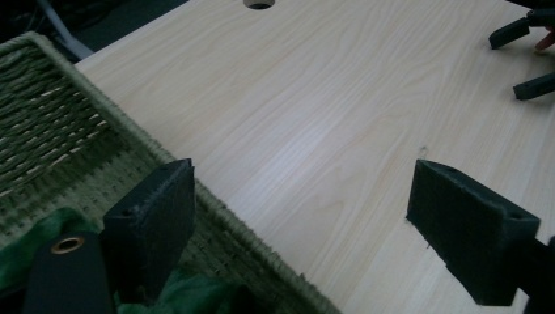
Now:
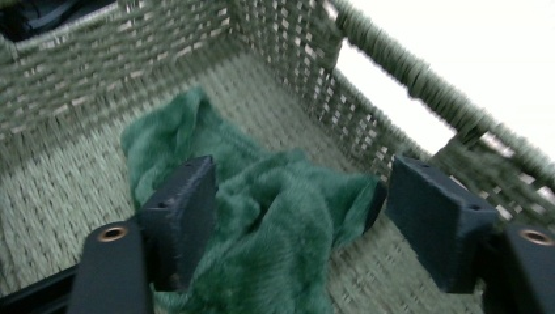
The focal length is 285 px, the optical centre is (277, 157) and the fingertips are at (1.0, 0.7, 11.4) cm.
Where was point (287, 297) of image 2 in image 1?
out of view
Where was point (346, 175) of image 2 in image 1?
[209, 285]
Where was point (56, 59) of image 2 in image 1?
out of view
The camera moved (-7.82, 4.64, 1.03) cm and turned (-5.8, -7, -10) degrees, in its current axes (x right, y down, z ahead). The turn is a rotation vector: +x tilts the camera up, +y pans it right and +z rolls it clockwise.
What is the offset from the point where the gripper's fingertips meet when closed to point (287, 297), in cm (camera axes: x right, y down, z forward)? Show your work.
Same point in image 1: out of view, so can't triangulate
Depth ≈ 14.8 cm
Right of the camera = (x - centre x) × depth / focal length = (287 - 277) × 14.8 / 285 = 0.5 cm
Down from the camera = (y - centre y) × depth / focal length = (297 - 157) × 14.8 / 285 = 7.3 cm
From the fingertips = (right, down, depth) - fingertips = (0.5, 7.3, 14.8) - (1.0, 0.7, 11.4) = (-0.5, 6.6, 3.4) cm
Between the fingers? no
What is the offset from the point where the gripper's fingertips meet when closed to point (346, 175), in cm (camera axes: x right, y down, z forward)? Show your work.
Same point in image 1: (209, 285)
Lens distortion: small
Without the rotation = (209, 285) rotated by (5.8, 7, 10) degrees = (229, 239)
Parallax in x = 229 - 346 = -117 px
Pixels from centre = 229 - 277 = -48 px
Depth = (focal length × move right - pixels from centre × move ahead) / parallax = (285 × (-7.82) - (-48) × 1.03) / (-117) = (-2228.7 - (-49.44)) / (-117) = -2179.26 / (-117) = 18.6 cm
Right of the camera = (x - centre x) × depth / focal length = (346 - 277) × 18.6 / 285 = 4.5 cm
Down from the camera = (y - centre y) × depth / focal length = (175 - 157) × 18.6 / 285 = 1.2 cm
From the fingertips = (right, down, depth) - fingertips = (4.5, 1.2, 18.6) - (1.0, 0.7, 11.4) = (3.5, 0.5, 7.2) cm
Between the fingers? no
